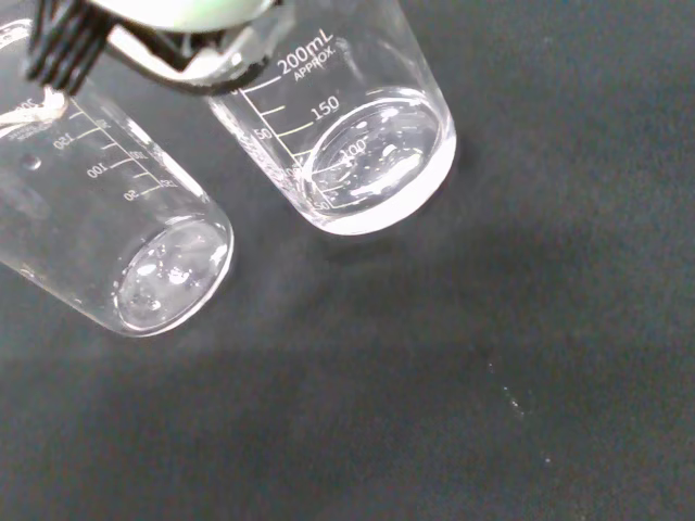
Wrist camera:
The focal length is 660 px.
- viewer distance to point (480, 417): 16.6 centimeters
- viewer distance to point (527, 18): 24.3 centimeters
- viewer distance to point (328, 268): 22.0 centimeters
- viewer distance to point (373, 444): 17.6 centimeters
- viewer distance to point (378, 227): 21.7 centimeters
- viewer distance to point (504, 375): 17.0 centimeters
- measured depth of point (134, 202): 22.2 centimeters
